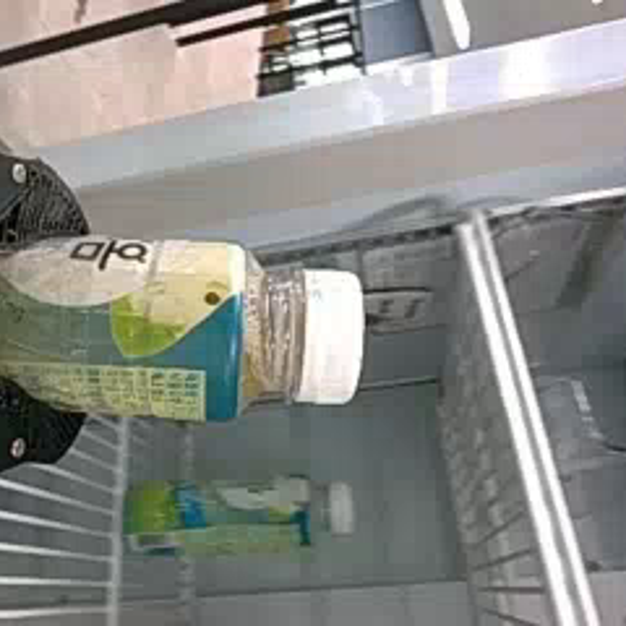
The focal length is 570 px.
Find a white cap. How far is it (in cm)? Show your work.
Pixel: (332, 288)
Edge pixels: (327, 403), (336, 273)
Apparent size = √((336 − 327)² + (403 − 273)²) = 130 px
True size ≈ 3.7 cm
Depth = focal length × true size / apparent size = 570 × 3.7 / 130 = 16.2 cm
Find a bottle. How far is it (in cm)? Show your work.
Pixel: (152, 329)
Edge pixels: (75, 407), (82, 237)
Apparent size = √((82 − 75)² + (407 − 237)²) = 170 px
True size ≈ 4.7 cm
Depth = focal length × true size / apparent size = 570 × 4.7 / 170 = 15.8 cm
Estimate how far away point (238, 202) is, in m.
0.319
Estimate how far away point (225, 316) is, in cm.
15.0
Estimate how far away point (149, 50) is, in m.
2.309
